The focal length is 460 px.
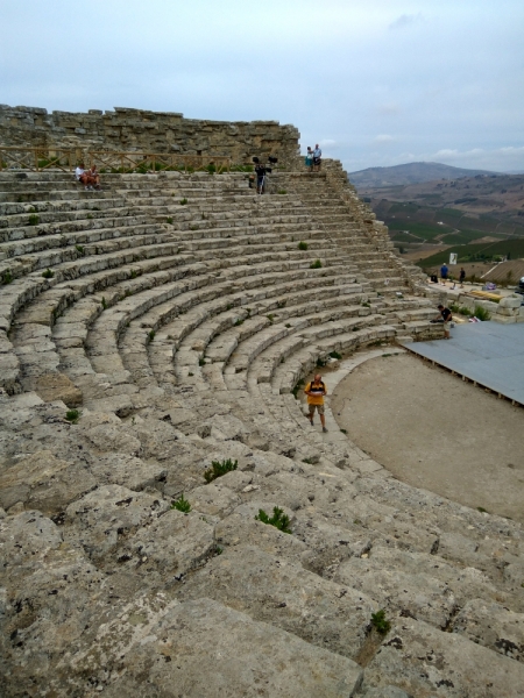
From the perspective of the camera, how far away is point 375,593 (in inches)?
102

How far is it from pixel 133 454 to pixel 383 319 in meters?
10.0

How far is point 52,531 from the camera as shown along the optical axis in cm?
258

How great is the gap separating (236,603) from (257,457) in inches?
92.1

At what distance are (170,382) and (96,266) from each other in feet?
12.5

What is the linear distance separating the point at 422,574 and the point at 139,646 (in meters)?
1.80

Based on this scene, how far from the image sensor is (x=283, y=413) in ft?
24.2

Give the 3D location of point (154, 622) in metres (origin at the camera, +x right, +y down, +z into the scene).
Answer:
(-0.48, 1.22, 2.04)

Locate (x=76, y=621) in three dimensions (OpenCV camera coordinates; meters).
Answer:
(-0.83, 1.21, 2.04)

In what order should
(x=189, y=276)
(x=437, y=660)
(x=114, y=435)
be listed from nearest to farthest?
(x=437, y=660) → (x=114, y=435) → (x=189, y=276)

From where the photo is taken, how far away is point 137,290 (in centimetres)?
916

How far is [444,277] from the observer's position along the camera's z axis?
19406 mm

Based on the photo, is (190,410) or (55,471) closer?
(55,471)

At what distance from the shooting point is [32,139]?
1462 cm

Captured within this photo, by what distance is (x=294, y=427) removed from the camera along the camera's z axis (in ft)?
22.6

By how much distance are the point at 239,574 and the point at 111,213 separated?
10.6m

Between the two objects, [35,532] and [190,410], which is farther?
[190,410]

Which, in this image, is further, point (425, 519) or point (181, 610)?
point (425, 519)

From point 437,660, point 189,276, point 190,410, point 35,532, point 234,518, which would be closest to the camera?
point 437,660

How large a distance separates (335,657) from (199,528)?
3.78 feet

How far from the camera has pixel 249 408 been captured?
6.71 m

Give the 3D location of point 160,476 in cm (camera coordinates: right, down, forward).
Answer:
(-77, 97, 348)

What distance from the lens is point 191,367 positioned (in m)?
7.32
